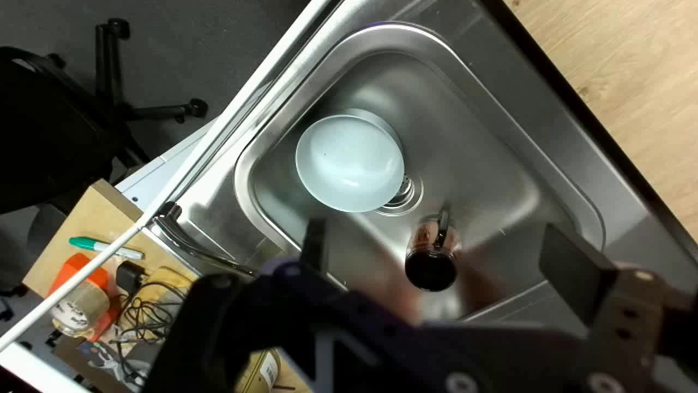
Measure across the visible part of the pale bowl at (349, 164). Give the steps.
True span ≈ 17.1 cm
Edge pixels: (336, 115), (363, 211)
Apparent span = √((363 − 336)² + (211 − 115)²) = 100 px
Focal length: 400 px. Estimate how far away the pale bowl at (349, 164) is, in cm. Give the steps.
Depth = focal length × true span / apparent span = 400 × 17.1 / 100 = 68.4 cm
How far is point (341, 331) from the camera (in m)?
0.087
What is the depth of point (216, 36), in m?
1.308
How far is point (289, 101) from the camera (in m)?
0.541
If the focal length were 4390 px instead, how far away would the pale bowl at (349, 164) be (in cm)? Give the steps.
Depth = focal length × true span / apparent span = 4390 × 17.1 / 100 = 750.7 cm
